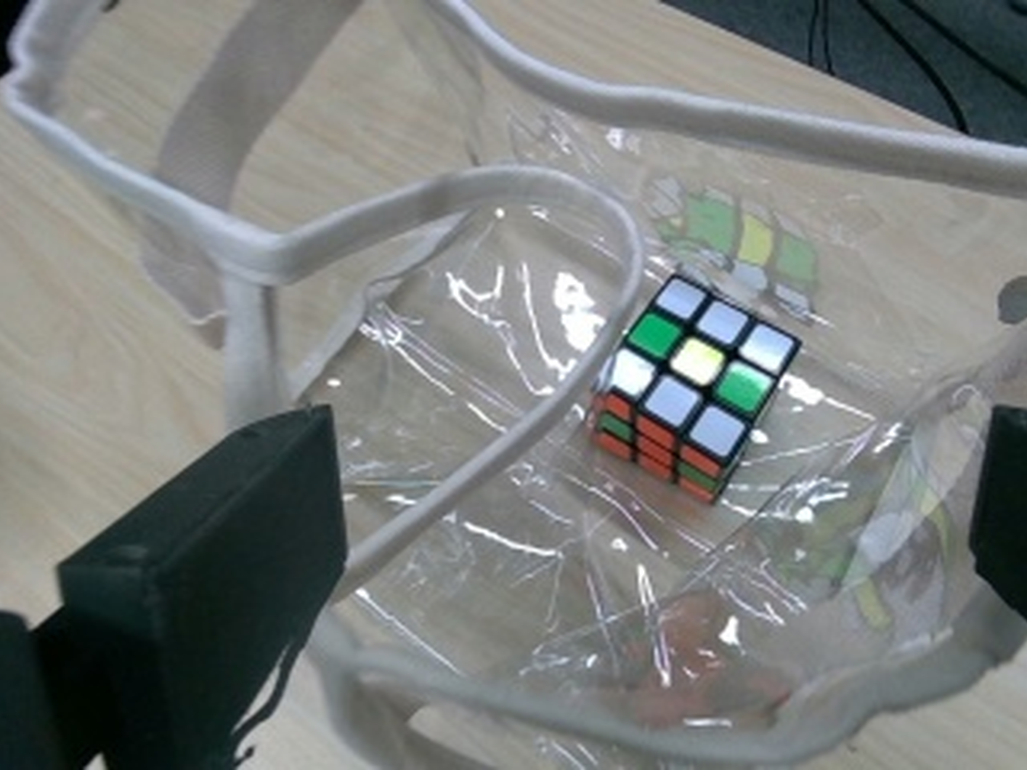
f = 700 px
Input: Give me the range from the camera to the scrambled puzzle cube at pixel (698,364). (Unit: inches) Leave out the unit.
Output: 9.8
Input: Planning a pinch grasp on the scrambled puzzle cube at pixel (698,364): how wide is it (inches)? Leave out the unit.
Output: 2.1
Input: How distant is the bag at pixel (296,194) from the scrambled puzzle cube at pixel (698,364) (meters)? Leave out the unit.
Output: 0.238
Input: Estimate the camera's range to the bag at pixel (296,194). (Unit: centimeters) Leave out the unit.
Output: 35.9
